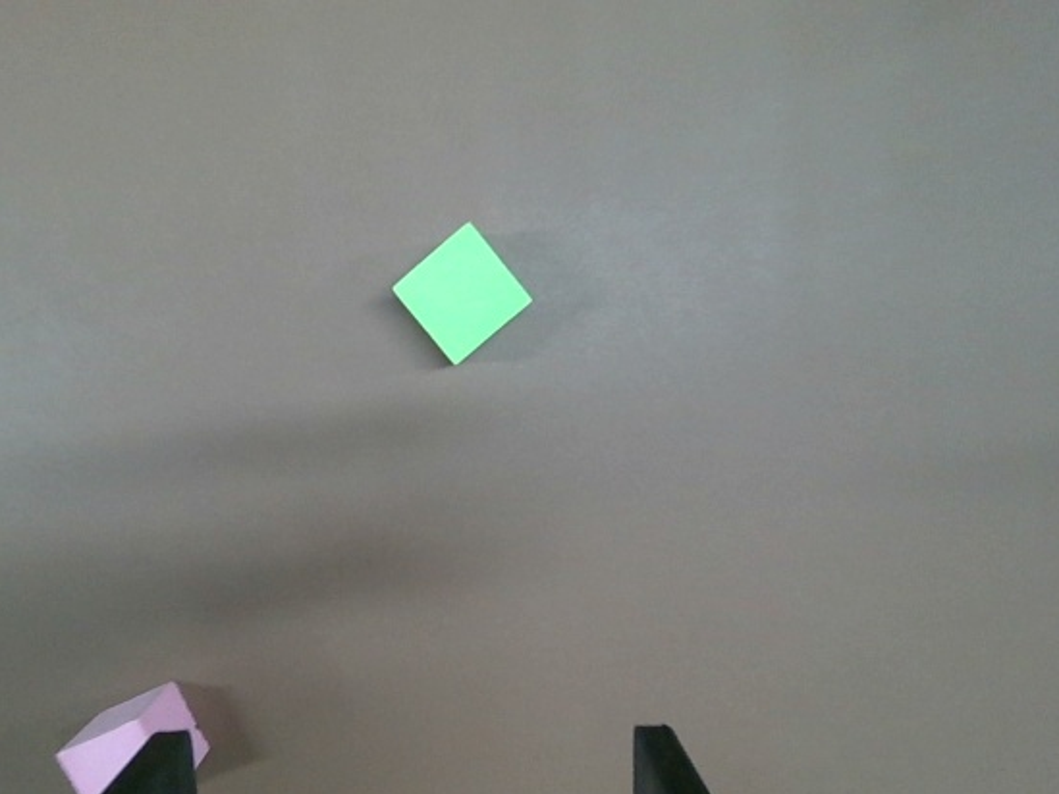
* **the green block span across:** 5.9 centimeters
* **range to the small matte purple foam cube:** 48.3 centimeters
